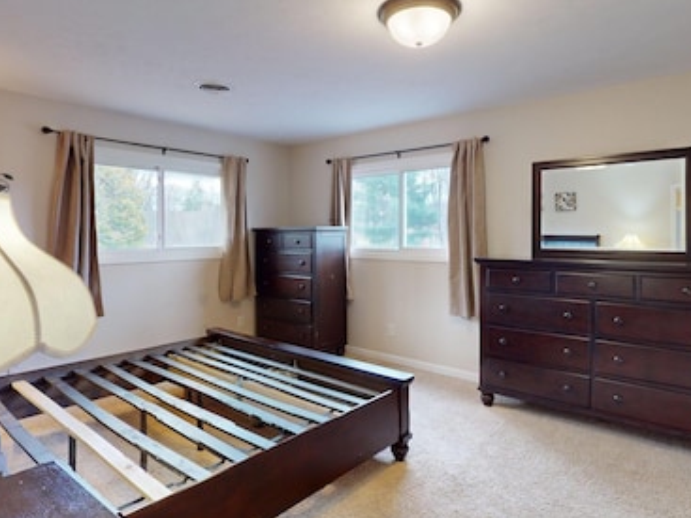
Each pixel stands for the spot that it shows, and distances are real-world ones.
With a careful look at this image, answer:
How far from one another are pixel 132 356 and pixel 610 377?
3.18 meters

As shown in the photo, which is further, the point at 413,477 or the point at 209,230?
the point at 209,230

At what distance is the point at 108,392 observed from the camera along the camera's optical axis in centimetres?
277

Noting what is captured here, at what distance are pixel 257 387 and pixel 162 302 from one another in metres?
1.47

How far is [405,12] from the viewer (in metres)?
1.95

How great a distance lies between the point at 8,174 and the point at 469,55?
3351 millimetres

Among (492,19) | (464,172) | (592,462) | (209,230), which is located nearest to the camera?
(492,19)

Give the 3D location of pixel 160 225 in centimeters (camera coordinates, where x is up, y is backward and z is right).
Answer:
(33, -430, -170)

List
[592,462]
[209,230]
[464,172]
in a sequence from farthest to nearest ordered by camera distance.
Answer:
[209,230] > [464,172] > [592,462]

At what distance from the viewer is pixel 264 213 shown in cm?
521

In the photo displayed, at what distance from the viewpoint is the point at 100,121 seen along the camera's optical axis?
3851mm

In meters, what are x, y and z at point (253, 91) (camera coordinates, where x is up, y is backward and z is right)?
(1.21, -3.28, -0.66)

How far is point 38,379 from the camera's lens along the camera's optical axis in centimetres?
296

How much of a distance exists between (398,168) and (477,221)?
1000 mm

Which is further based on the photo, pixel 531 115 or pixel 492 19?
pixel 531 115

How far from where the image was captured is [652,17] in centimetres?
215

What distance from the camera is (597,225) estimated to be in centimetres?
328

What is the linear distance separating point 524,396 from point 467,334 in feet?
2.79

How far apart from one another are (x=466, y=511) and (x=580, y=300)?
1.56m

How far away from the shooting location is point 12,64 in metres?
2.83

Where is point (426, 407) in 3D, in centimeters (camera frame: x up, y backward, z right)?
(-107, -343, 59)

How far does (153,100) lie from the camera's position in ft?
11.6

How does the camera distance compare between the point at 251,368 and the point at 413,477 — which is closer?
the point at 413,477
